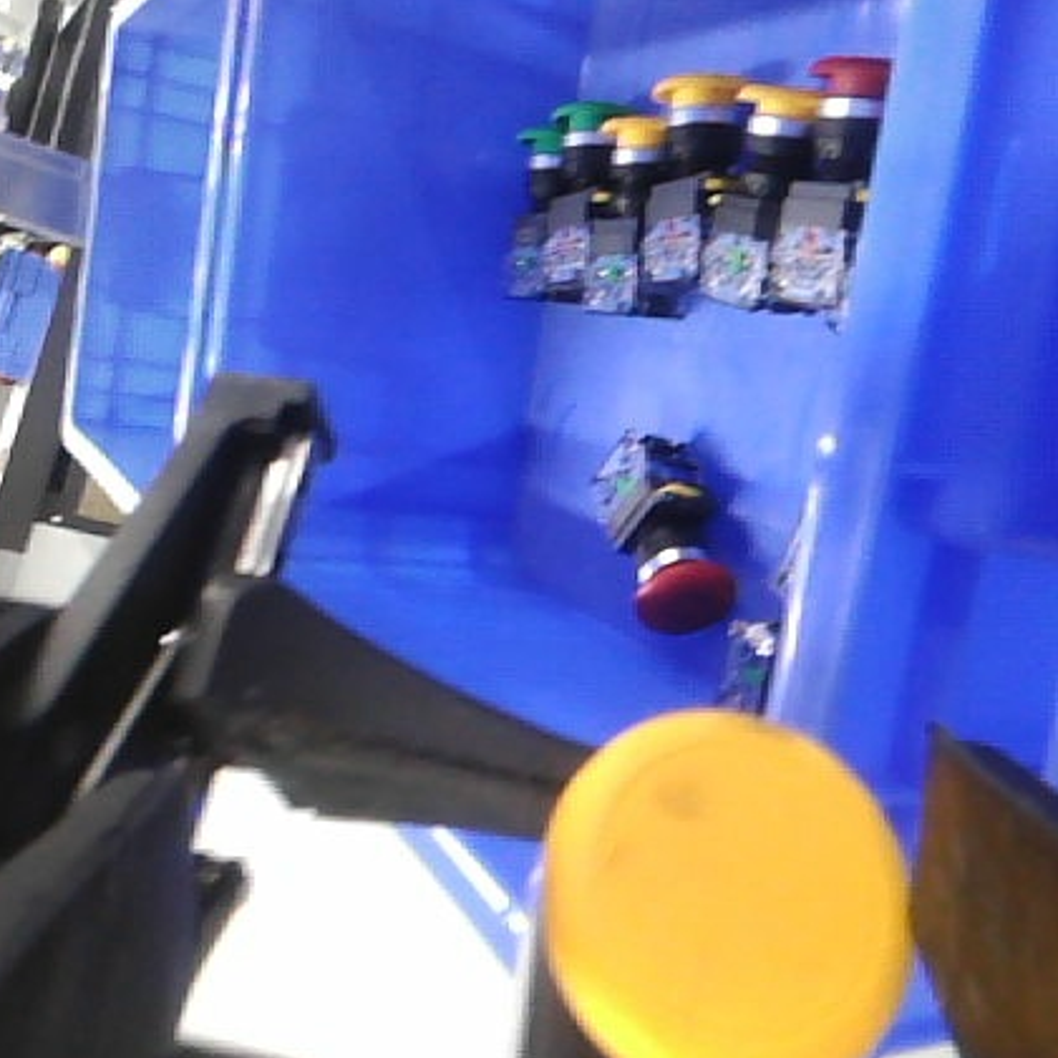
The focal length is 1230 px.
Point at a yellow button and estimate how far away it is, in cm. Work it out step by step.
Location: (724, 885)
Edge pixels: (546, 924), (905, 897)
Apparent size = √((905 - 546)² + (924 - 897)²) = 360 px
Actual size ≈ 3.3 cm
Distance = focal length · actual size / apparent size = 1230 · 3.3 / 360 = 11.3 cm
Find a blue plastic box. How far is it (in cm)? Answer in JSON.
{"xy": [966, 411], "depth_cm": 19.2}
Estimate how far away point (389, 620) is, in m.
0.48
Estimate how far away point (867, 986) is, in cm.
10.8
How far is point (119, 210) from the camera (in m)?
0.87
